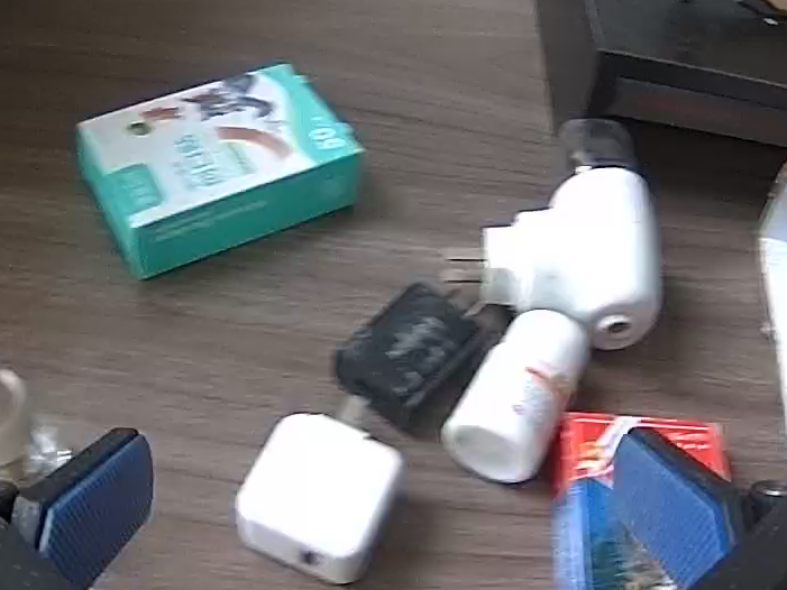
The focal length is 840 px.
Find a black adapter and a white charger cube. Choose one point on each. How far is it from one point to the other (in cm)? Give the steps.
Black adapter: at (404, 353), depth ≈ 28.8 cm
White charger cube: at (318, 496), depth ≈ 24.1 cm
Offset in the image plane ≈ 4.6 cm
Depth offset = 28.8 - 24.1 = 4.7 cm
Distance = √(offset in the image plane² + depth offset²) = √(4.6² + 4.7²) = 6.6 cm
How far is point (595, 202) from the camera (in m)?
0.31
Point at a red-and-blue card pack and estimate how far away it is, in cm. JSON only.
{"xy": [597, 542], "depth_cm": 24.8}
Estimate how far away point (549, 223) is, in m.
0.31
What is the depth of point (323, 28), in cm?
45.7
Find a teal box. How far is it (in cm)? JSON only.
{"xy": [221, 166], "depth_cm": 32.6}
